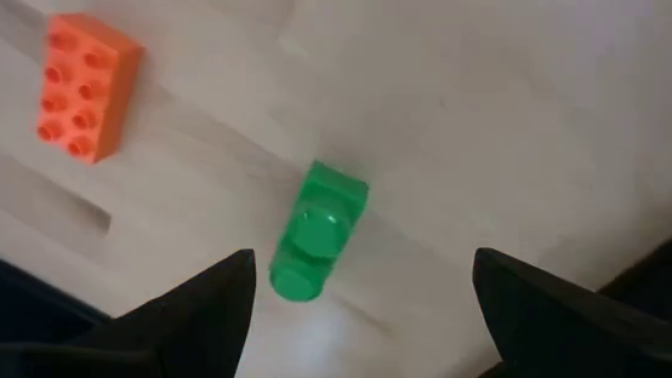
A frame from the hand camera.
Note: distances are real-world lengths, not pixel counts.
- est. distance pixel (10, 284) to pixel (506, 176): 349 mm.
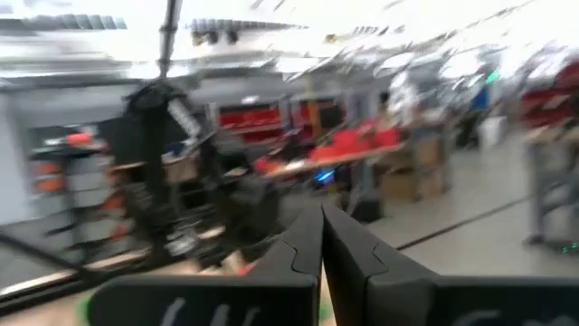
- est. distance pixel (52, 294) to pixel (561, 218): 3264 mm.
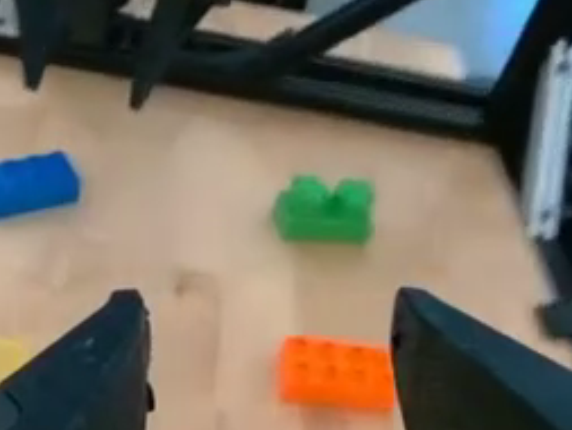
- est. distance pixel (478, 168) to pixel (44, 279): 370 mm.
